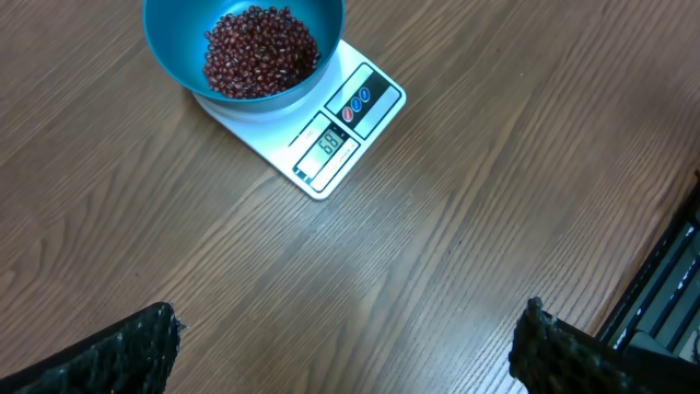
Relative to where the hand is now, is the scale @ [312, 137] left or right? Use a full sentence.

In the photo, the scale @ [312, 137] is found to the left of the gripper.

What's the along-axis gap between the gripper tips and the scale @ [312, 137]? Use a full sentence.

In the gripper's forward direction, the gap from the tips to the scale @ [312, 137] measures 28.1 cm.

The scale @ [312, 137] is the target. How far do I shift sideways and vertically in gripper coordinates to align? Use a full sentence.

The gripper should go 4.0 cm to the left and 3.2 cm down.

